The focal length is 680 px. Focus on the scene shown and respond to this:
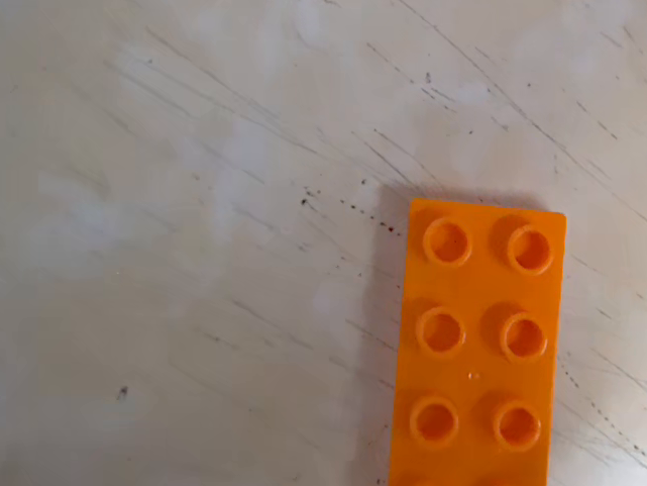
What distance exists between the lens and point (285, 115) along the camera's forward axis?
0.14 m

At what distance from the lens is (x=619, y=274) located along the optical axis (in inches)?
5.35

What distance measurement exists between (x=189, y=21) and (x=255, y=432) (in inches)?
3.01

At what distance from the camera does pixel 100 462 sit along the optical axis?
0.483 feet

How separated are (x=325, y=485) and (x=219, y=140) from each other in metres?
0.07

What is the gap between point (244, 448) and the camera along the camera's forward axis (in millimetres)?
144

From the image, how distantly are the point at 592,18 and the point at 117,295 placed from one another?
109 mm

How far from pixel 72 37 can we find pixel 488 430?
10.5 cm

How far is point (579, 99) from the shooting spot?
0.451 ft

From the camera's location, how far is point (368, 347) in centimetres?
14.2

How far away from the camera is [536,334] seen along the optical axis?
4.99 inches

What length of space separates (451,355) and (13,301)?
0.08 metres

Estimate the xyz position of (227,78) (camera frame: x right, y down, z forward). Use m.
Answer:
(-0.017, -0.030, 0.145)

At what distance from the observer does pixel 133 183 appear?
147mm

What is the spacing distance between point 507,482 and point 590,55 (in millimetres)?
85

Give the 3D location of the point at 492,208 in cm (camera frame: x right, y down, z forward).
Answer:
(3.3, -0.7, 13.0)

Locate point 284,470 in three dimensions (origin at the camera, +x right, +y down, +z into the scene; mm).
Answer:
(-7, 43, 143)

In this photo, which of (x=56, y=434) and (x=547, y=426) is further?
(x=56, y=434)

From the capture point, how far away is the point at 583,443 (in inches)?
5.36
